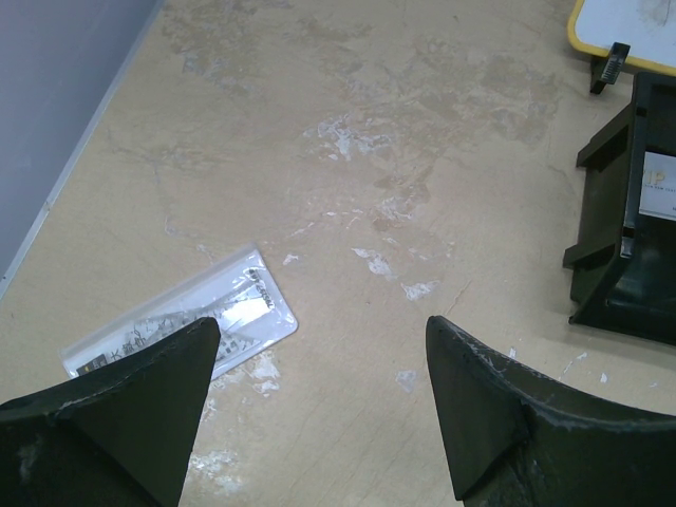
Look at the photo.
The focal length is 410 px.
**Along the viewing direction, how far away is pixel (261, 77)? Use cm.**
38.4 centimeters

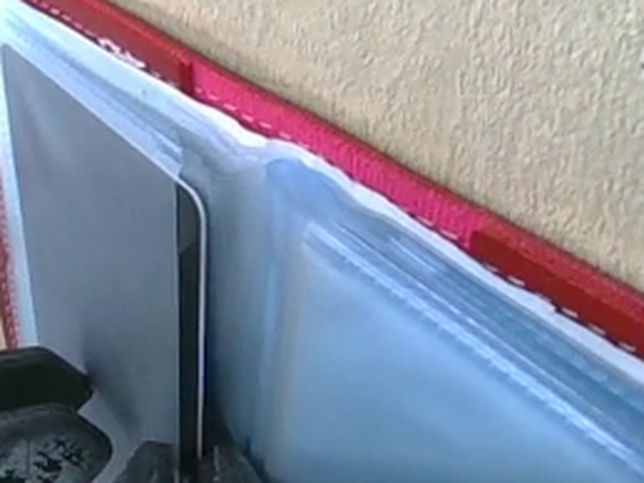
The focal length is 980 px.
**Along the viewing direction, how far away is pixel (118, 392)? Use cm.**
16.0 centimeters

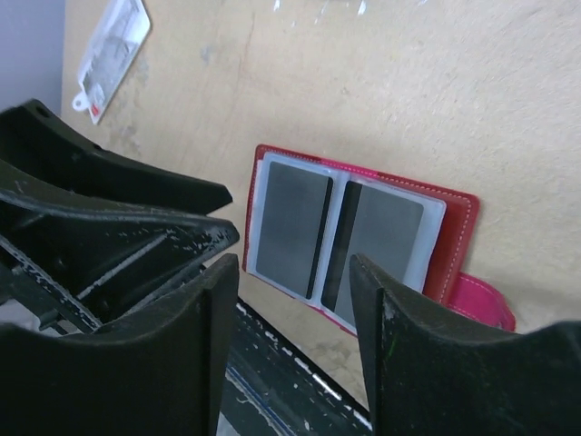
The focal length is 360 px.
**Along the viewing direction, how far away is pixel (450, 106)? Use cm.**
18.2 centimeters

